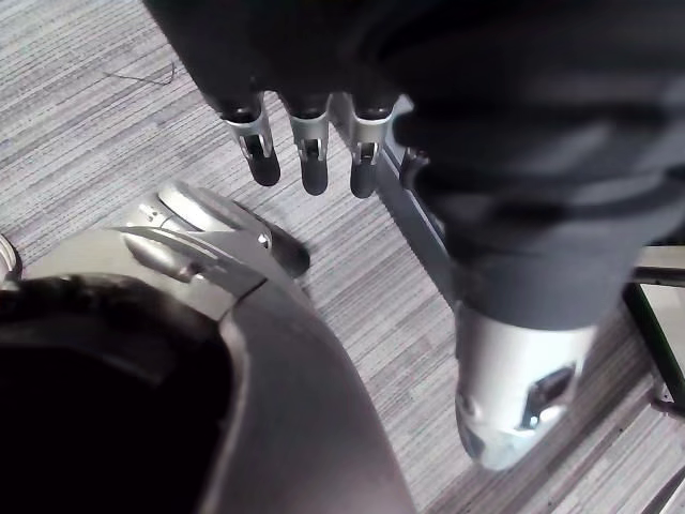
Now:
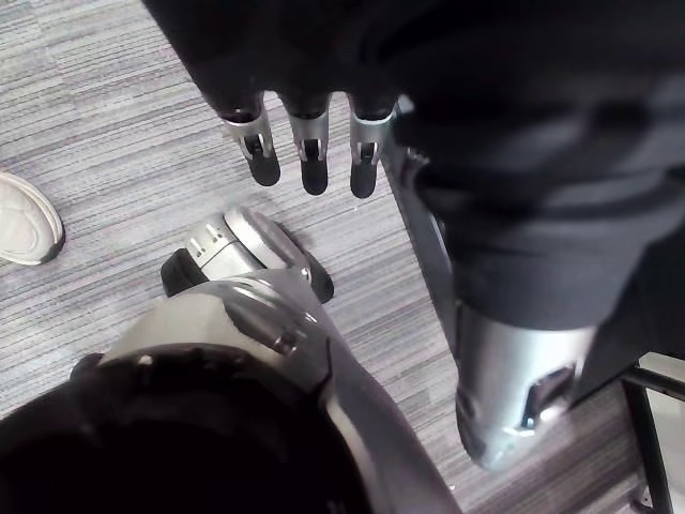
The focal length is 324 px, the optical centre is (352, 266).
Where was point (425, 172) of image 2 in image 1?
on the gripper
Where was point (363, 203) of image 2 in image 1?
hidden
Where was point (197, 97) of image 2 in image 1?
[120, 90]
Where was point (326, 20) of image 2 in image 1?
on the gripper
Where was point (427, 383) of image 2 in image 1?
[425, 330]
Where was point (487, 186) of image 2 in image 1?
on the gripper
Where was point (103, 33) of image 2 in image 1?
[11, 48]
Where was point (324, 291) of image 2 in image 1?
[300, 260]
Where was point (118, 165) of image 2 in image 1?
[57, 178]
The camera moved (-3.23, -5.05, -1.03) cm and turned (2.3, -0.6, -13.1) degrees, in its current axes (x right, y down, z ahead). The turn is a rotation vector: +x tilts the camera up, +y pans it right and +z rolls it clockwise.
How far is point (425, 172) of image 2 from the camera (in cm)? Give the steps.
Same point in image 1: it moves with the camera, so can't triangulate
Estimated depth ≈ 7.3 cm
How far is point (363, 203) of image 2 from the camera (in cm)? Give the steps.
Same point in image 1: hidden, so can't triangulate
Estimated depth ≈ 59.1 cm
